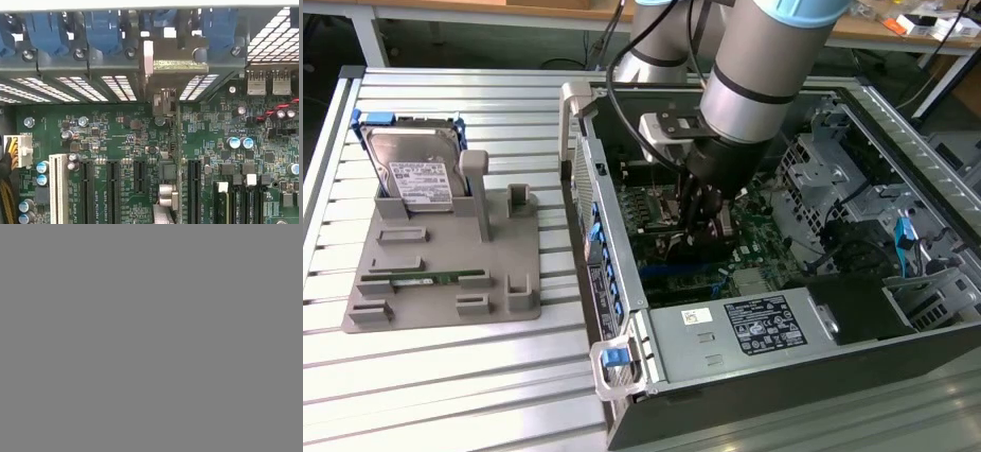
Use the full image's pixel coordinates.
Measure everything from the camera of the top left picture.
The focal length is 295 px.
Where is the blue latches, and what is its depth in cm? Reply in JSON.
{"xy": [101, 31], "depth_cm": 10.1}
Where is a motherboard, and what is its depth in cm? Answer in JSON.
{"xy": [274, 146], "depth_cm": 22.3}
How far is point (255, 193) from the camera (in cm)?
21.8
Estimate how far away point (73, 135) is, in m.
0.224
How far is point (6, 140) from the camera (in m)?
0.200
